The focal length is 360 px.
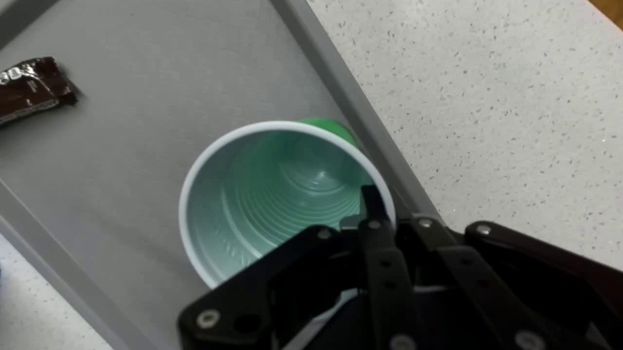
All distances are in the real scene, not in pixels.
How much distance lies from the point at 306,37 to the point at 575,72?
0.196 m

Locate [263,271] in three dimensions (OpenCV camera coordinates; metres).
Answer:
(-0.015, 0.029, 0.101)

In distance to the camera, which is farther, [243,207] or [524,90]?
[524,90]

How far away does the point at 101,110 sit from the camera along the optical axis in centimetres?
27.4

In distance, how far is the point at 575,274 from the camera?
0.324 ft

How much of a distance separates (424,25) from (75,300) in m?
0.360

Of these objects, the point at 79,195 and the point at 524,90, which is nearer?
the point at 524,90

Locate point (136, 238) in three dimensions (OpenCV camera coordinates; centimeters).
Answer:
(-15.3, 5.8, 30.4)

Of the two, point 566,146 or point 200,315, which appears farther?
point 566,146

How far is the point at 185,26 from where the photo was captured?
10.09 inches

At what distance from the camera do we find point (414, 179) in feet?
0.876

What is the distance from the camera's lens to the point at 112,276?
316 millimetres

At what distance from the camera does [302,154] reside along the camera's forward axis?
0.240 meters

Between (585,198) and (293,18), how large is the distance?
0.871 feet

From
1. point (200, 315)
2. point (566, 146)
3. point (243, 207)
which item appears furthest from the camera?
point (566, 146)

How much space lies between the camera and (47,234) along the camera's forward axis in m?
0.305

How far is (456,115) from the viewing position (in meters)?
0.269

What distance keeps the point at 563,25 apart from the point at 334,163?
18.8 centimetres

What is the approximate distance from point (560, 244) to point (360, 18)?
245mm

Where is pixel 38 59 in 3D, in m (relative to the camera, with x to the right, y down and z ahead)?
(-0.195, -0.079, 0.251)

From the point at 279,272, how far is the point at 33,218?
304mm

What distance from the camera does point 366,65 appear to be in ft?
0.859

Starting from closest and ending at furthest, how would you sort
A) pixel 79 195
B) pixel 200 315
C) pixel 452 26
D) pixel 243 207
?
pixel 200 315 < pixel 243 207 < pixel 452 26 < pixel 79 195
